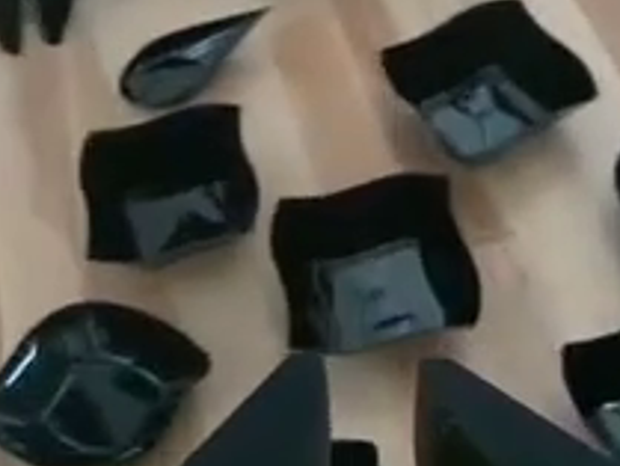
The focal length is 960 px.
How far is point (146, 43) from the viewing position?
1.940ft

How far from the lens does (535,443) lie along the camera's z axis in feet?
0.272

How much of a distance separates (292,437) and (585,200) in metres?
0.429

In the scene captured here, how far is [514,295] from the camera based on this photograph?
1.515ft

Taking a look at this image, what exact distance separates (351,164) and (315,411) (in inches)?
16.96

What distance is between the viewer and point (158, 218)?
489 millimetres

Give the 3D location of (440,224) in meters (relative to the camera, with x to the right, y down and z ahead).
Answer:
(0.061, -0.004, 0.458)

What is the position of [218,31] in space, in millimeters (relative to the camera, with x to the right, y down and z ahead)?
(-56, -121, 578)

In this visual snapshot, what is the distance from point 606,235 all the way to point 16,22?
300 millimetres

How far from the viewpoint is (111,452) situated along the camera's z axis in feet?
1.385

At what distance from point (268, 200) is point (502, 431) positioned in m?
0.430

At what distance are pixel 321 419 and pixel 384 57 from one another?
1.449 feet

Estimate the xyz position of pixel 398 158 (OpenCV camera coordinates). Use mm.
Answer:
(47, -39, 517)

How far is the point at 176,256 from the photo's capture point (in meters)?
0.489

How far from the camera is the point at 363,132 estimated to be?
531 mm

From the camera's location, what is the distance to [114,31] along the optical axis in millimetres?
602

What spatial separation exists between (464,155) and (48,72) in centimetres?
26.2

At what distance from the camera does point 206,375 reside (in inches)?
18.03
